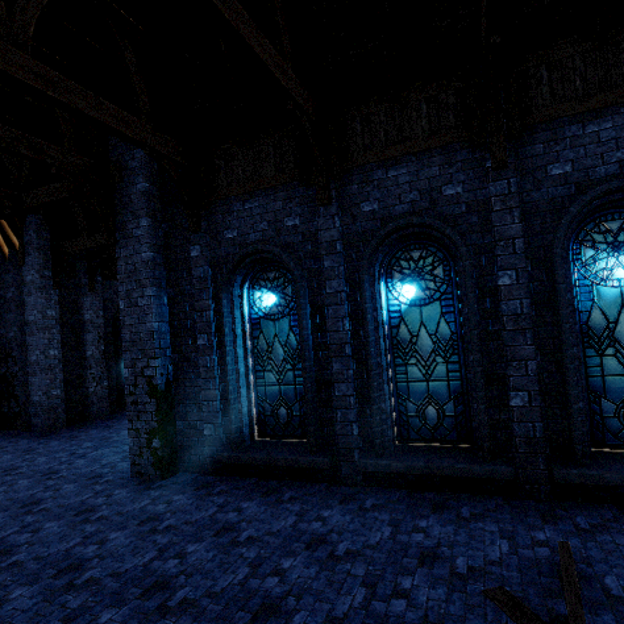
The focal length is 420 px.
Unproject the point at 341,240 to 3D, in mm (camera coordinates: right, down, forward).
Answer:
(540, -1357, 8007)

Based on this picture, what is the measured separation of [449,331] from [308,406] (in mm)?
2913

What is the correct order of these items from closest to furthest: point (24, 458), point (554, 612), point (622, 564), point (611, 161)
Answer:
point (554, 612) < point (622, 564) < point (611, 161) < point (24, 458)

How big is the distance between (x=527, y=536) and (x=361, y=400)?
125 inches

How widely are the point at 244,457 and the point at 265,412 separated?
107cm

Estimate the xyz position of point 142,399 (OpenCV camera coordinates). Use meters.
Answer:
(-3.74, 1.92, 9.09)

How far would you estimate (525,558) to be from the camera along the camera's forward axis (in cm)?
518

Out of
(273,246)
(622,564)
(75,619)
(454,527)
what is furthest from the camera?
(273,246)

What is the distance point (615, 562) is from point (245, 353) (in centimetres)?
670

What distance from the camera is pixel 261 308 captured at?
9.05 metres

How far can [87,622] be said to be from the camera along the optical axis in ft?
14.6

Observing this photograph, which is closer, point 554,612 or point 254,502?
point 554,612

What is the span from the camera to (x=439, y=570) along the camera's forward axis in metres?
5.03

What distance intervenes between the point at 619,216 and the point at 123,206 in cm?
945

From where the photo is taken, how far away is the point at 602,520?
6.00 metres

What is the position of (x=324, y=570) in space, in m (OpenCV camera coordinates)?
(0.14, 3.17, 5.16)

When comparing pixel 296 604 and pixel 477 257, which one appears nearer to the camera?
pixel 296 604

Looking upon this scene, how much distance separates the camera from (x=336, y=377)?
26.1 feet

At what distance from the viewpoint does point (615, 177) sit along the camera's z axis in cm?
648

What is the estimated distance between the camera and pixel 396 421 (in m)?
7.99

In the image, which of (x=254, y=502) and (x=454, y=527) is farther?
(x=254, y=502)

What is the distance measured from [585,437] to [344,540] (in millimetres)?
3937

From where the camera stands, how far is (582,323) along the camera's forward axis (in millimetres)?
6951
